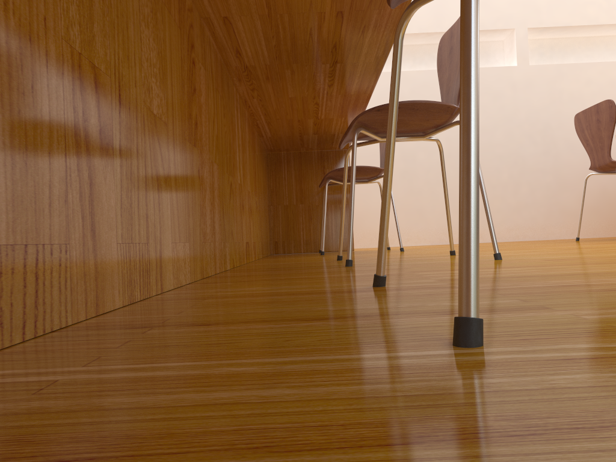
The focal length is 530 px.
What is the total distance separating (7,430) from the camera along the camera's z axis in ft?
0.65

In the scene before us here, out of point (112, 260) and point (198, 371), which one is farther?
point (112, 260)

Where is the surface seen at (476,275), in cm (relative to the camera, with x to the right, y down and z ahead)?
(10, 3, 32)

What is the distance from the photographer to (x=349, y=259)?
50.5 inches

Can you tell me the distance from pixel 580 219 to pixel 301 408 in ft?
10.2

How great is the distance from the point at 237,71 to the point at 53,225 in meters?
1.16

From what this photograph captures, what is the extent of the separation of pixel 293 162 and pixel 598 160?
159 centimetres

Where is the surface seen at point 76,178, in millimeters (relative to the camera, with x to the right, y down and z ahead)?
(-216, -49, 497)

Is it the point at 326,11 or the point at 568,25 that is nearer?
the point at 326,11

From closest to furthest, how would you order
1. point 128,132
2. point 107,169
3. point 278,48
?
point 107,169, point 128,132, point 278,48

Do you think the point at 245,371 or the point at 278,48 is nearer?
the point at 245,371

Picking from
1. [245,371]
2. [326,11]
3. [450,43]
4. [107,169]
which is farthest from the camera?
[450,43]

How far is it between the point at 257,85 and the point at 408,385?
1.54 m

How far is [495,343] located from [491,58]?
4.02m

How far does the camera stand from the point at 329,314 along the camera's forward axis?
467 millimetres

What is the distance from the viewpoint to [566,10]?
3680 mm

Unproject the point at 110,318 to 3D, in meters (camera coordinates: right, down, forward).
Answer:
(-0.19, 0.08, 0.51)

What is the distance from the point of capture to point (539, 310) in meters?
0.44

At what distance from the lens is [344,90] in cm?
176

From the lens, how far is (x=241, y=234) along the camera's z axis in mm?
1677

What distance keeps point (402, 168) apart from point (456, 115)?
2.31 metres

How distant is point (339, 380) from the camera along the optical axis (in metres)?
0.25

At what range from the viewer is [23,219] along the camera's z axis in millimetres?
402
